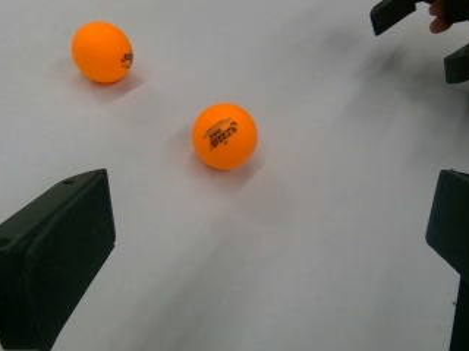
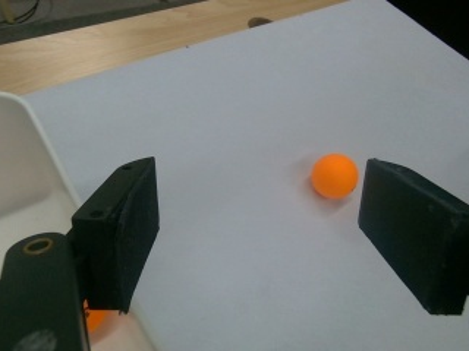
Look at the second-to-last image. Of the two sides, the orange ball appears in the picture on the left.
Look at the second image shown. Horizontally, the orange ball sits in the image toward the right.
